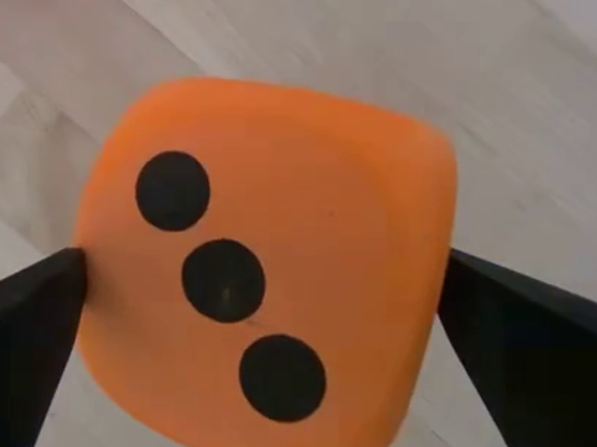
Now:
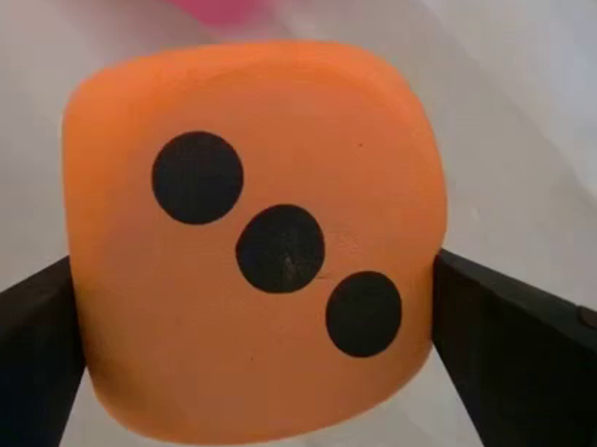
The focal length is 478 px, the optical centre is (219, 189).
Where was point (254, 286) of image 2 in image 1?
moved
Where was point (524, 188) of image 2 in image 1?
[475, 42]
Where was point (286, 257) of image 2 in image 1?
moved
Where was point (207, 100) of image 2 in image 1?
moved
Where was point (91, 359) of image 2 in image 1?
on the gripper
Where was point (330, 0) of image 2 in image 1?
out of view
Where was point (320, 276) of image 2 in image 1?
moved
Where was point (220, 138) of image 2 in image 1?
moved
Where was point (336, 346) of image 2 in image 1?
moved
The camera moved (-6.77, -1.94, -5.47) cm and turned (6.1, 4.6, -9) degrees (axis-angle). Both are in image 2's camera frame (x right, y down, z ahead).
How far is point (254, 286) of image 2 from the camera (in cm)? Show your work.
Same point in image 1: it moved, so can't triangulate
Depth ~ 8.7 cm
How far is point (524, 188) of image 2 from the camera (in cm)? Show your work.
Same point in image 1: (475, 42)
Lens distortion: small
With the camera's turn undone = (475, 42) rotated by (-6.1, -4.6, 9) degrees = (437, 137)
Shift in x = 437 - 524 = -87 px
Pixels from centre = 437 - 219 = 218 px
Depth = (focal length * move right - pixels from centre * move ahead) / shift = (478 * (-6.77) - 218 * (-5.47)) / (-87) = (-3236.06 - (-1192.46)) / (-87) = -2043.6 / (-87) = 23.5 cm
